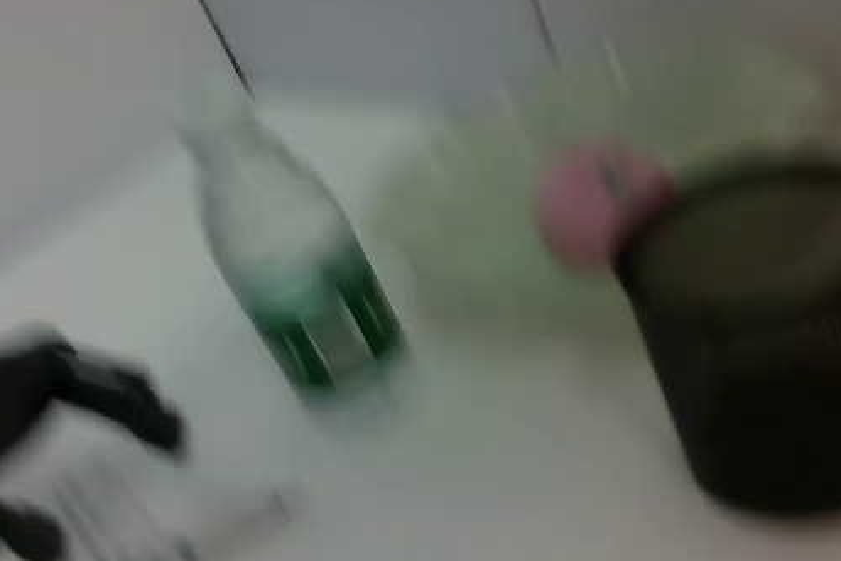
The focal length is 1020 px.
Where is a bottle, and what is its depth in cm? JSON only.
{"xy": [299, 279], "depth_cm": 42.5}
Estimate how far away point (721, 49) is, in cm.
52.2
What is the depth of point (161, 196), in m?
0.934
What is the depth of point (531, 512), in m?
0.411
